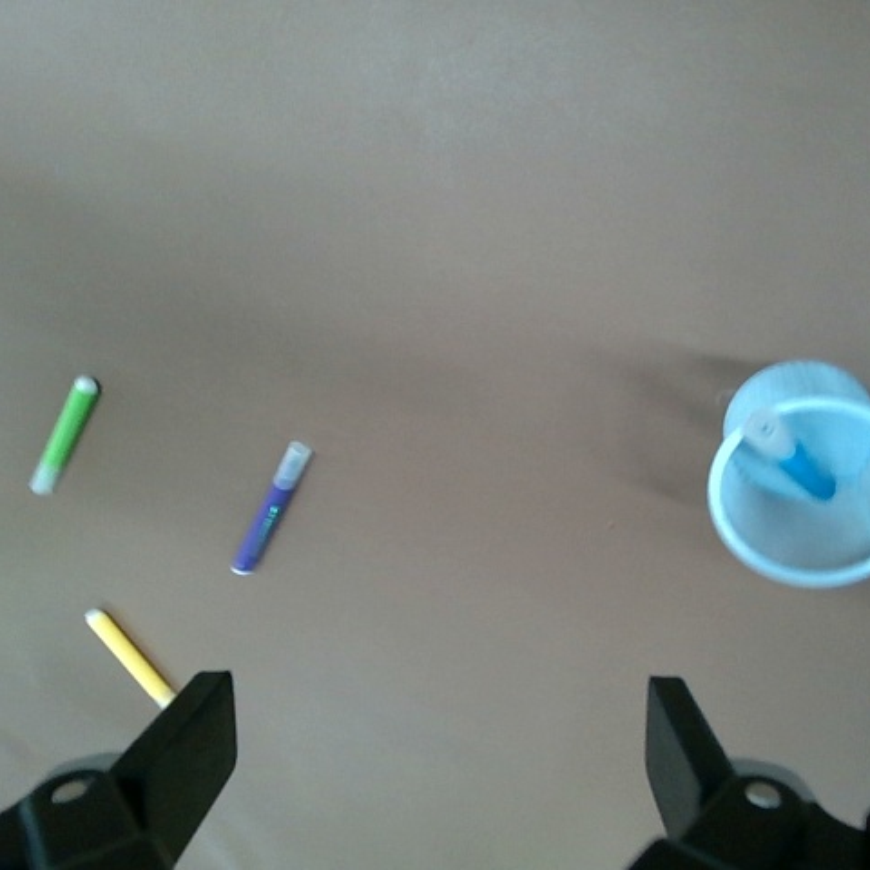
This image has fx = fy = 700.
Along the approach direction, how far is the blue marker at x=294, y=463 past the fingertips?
352 millimetres

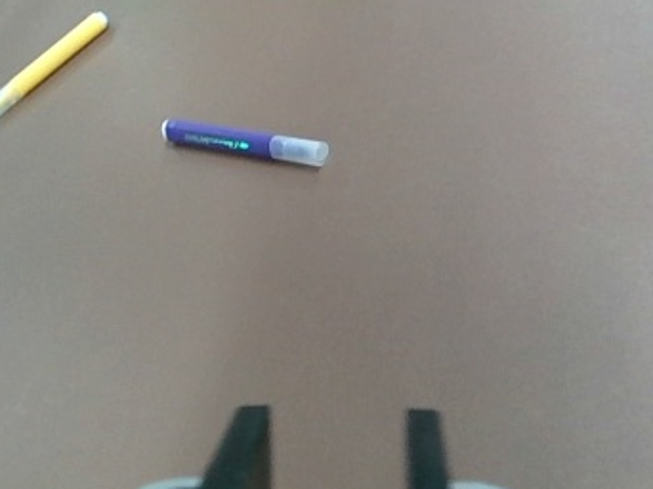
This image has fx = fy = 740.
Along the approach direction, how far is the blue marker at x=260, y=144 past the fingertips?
319 millimetres

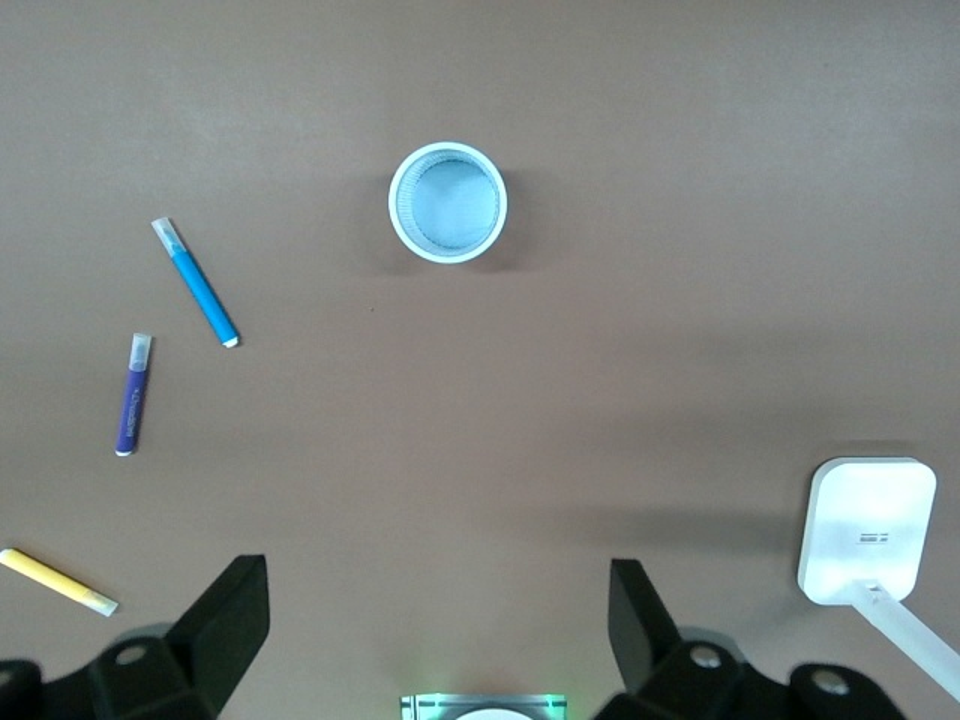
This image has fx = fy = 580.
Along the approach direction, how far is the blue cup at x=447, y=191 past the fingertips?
388 millimetres

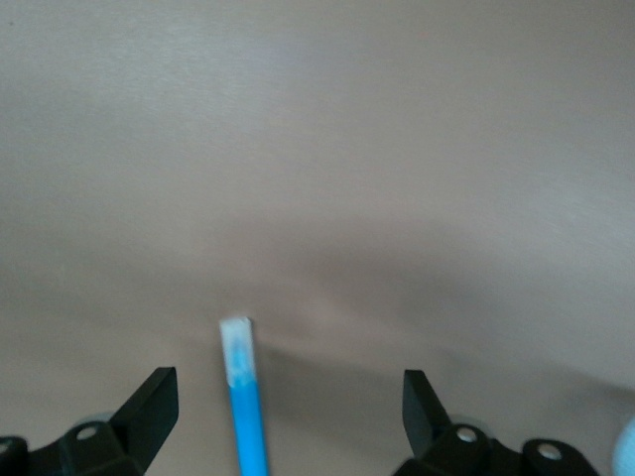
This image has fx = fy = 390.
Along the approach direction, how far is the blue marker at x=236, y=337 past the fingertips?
47 millimetres

